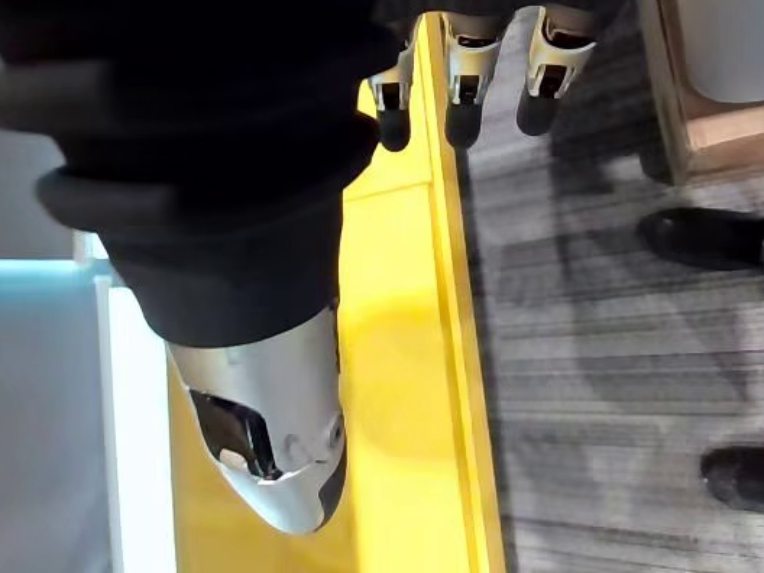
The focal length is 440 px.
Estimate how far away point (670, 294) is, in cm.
52.9
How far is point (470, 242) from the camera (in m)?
0.65
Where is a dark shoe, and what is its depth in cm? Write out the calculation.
Position in the image: (708, 239)
Edges: (698, 266), (706, 209)
Size in pixels = √((706 − 698)² + (266 − 209)²) = 58 px
True size ≈ 6.7 cm
Distance = focal length × true size ÷ size in pixels = 440 × 6.7 ÷ 58 = 50.8 cm
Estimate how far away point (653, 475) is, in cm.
52.7
